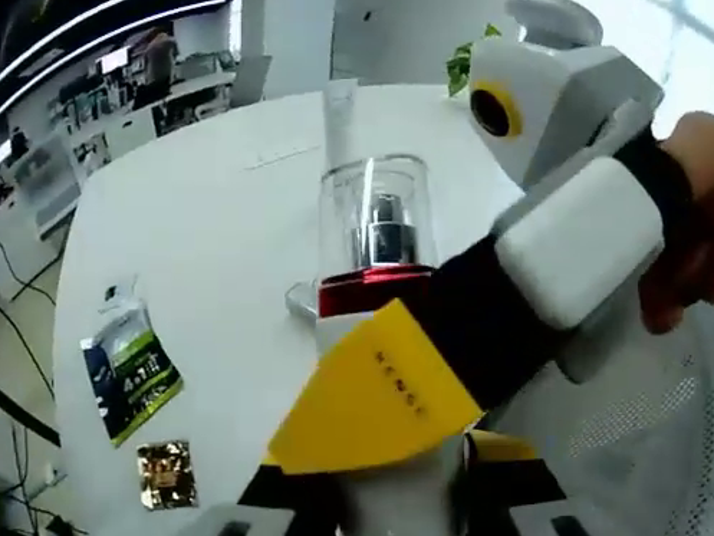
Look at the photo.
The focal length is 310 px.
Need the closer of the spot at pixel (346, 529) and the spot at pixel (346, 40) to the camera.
The spot at pixel (346, 529).
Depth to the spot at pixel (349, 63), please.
3064mm.
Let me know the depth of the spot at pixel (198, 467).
193mm.
